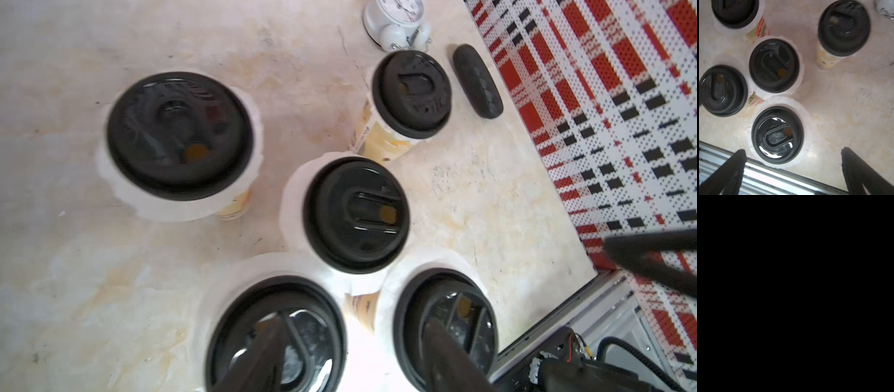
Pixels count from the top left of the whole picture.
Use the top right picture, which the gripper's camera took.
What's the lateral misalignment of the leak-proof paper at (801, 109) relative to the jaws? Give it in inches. right by 0.6 in
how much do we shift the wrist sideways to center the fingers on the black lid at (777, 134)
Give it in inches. left by 1.0 in
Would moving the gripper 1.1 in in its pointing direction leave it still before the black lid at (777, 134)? yes
